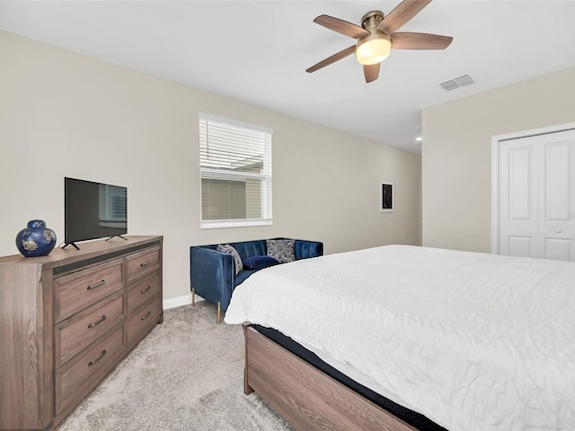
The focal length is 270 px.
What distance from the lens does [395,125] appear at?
4990 millimetres

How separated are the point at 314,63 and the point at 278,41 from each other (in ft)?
1.78

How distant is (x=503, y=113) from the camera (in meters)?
3.51

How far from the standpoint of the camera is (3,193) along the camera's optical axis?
2.22 meters

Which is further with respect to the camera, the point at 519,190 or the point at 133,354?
the point at 519,190

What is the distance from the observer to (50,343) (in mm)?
1341

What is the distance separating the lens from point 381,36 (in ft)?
6.54

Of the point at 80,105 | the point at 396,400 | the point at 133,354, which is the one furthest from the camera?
the point at 80,105

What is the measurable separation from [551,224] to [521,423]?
3642mm

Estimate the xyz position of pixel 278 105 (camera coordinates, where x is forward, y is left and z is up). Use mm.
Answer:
(3970, 133, 1645)

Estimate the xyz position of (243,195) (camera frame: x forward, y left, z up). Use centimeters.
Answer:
(394, 66, 30)

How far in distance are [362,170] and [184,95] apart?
3876mm

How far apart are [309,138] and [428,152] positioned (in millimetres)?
1926

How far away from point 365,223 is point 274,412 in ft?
15.7

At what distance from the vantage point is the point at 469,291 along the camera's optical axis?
4.16 ft

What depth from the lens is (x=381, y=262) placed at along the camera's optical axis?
1952 mm

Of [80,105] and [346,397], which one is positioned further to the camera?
[80,105]

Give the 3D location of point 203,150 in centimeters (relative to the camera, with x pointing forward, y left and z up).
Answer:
(351, 112, 87)

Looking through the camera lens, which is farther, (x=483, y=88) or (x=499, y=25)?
(x=483, y=88)

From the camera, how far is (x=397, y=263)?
6.33 ft

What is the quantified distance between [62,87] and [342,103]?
335cm

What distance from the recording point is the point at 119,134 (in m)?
2.83

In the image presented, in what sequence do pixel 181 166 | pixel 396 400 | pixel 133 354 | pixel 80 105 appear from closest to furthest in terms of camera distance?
pixel 396 400
pixel 133 354
pixel 80 105
pixel 181 166
